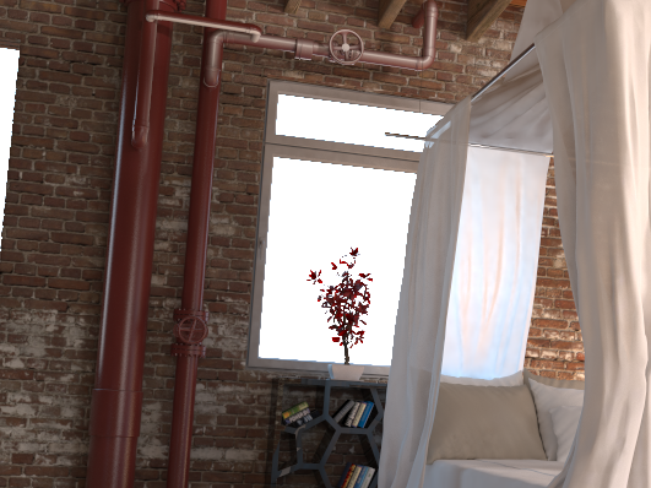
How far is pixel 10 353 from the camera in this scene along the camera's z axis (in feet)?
20.8

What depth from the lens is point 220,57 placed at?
6.37 metres

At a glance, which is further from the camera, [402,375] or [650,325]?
[402,375]

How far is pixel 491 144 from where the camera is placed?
5.59 meters

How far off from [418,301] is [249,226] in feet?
5.82

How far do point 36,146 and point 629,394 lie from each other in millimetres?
4299

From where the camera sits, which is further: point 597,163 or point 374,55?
point 374,55

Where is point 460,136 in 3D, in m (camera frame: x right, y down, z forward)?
(0.60, -0.48, 4.82)

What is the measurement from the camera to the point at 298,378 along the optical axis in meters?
6.28

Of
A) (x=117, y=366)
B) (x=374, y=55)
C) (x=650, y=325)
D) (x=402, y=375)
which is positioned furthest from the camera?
(x=374, y=55)

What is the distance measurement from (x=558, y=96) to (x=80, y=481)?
3.84 m

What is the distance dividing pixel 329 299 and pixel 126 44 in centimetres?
185

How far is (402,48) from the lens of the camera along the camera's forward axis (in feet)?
22.8

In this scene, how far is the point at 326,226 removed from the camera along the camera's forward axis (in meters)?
6.82

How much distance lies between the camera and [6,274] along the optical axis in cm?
639

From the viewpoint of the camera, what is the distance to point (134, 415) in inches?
241

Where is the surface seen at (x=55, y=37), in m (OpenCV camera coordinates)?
(-1.55, -1.19, 6.61)

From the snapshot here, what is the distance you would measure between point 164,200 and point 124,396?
3.97ft

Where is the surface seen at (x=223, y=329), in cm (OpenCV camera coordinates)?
(-60, 51, 655)

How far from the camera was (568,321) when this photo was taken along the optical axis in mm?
6916

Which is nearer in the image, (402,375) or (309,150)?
(402,375)

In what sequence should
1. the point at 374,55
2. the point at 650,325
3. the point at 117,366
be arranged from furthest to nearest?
1. the point at 374,55
2. the point at 117,366
3. the point at 650,325

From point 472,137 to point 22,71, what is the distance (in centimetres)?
270
